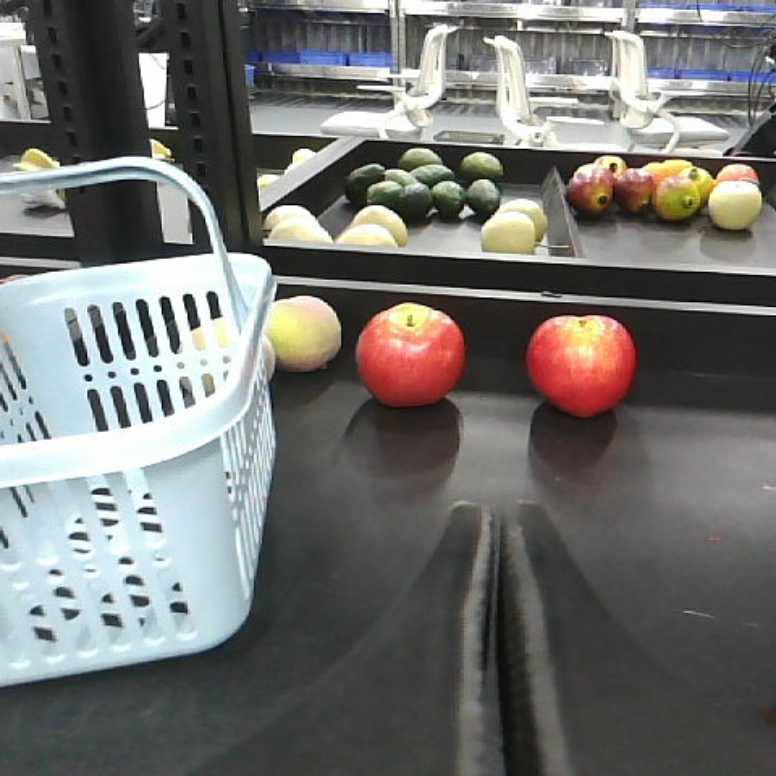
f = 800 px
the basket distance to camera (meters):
0.349
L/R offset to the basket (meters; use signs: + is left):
0.159
